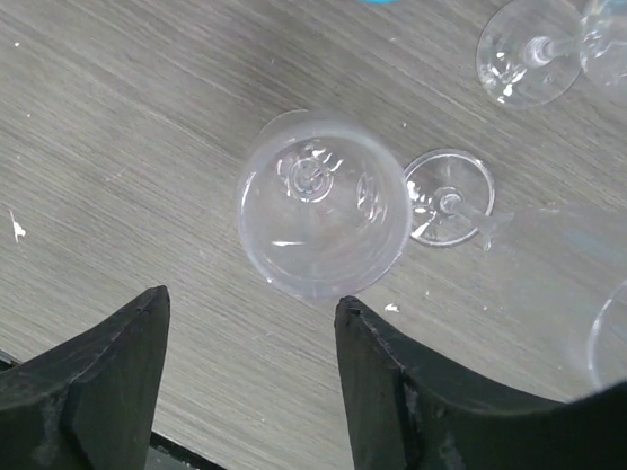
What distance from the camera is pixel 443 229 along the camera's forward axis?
0.354 m

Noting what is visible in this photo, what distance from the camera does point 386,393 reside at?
0.290 feet

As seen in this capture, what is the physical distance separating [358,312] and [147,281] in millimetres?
263

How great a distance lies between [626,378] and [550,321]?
0.080m

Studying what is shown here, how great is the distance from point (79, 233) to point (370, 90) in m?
0.226

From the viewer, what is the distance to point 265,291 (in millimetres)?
357

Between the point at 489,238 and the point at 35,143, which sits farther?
the point at 489,238

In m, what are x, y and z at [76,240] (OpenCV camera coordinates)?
(-0.172, 0.004, 0.337)

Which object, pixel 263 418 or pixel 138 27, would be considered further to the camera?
pixel 263 418

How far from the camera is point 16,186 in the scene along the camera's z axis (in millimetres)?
324

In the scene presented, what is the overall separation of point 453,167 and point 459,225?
0.042m

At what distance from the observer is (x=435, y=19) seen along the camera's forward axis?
318 millimetres

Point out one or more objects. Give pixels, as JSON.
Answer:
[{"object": "clear wine glass", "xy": [323, 204]}]

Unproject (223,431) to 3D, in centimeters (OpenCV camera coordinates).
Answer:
(-7.3, 15.9, 38.5)

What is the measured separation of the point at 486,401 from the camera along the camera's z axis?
0.227 ft

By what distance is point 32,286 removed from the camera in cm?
34.3

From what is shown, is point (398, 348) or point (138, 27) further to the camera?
point (138, 27)

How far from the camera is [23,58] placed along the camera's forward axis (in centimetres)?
30.3
